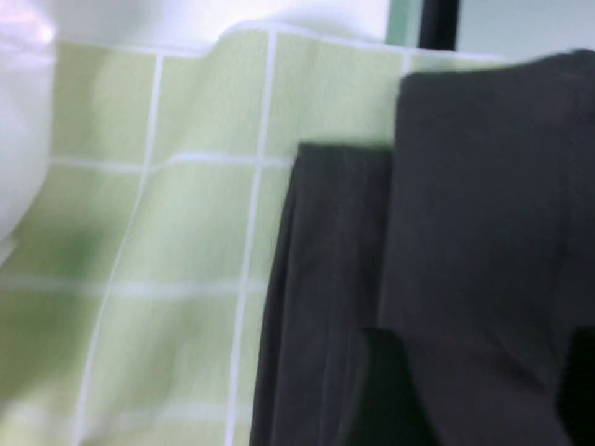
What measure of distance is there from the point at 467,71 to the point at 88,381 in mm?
151

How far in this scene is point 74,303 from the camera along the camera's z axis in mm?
174

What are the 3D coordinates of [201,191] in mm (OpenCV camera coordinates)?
(-29, -9, 164)

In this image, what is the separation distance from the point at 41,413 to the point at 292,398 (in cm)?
7.6

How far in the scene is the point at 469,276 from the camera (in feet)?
0.554

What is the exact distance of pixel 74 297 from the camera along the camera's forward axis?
0.174 m

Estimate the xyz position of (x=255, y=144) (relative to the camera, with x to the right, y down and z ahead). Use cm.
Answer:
(-1.3, -2.4, 16.8)

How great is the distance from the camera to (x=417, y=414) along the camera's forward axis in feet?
0.283

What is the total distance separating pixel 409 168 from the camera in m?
0.174

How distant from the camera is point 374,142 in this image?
181 millimetres

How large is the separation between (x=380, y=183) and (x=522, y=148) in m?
0.044

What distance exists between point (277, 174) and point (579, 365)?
0.097 meters

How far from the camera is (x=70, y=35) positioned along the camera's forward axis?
0.586 ft

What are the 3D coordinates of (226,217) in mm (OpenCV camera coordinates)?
(-21, -2, 167)

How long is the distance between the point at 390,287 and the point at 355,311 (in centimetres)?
1.4

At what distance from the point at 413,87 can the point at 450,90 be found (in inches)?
0.47

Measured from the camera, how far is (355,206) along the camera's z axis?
0.177 meters

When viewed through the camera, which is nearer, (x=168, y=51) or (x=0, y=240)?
(x=0, y=240)

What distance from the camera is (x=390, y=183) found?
17.6 centimetres

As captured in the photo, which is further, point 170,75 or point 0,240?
point 170,75
